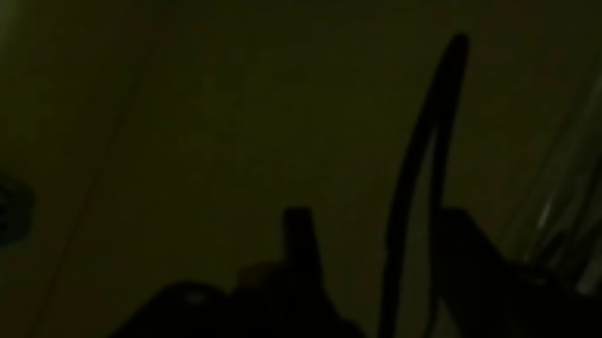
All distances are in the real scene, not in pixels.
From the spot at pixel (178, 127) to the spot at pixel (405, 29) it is 0.359 metres.
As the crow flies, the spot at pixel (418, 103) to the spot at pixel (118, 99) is 0.455 metres.
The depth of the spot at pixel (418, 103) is 0.848 metres.
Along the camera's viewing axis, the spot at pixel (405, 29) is 0.897 metres out.
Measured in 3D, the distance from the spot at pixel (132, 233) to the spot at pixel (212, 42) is 0.323 metres.
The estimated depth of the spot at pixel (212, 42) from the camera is 0.996 metres.
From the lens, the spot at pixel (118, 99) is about 0.975 metres away.
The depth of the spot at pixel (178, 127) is 0.954 metres.
